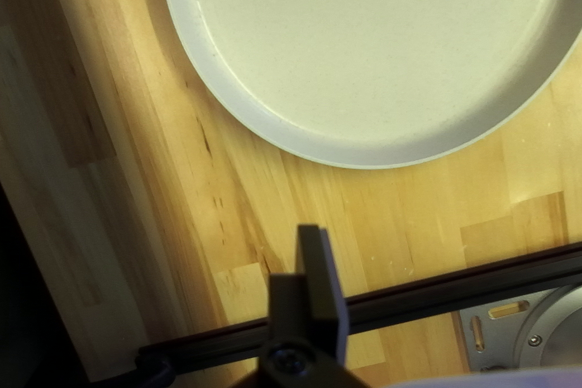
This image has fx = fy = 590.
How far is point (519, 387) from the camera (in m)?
0.077
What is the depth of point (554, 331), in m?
0.412
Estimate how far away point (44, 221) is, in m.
0.413
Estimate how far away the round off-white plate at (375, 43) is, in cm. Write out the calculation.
Actual size ~ 22.3 cm
Edge pixels: (186, 51), (568, 51)
Size in pixels = 568 - 186 = 382 px
Depth = focal length * actual size / size in pixels = 590 * 22.3 / 382 = 34.4 cm
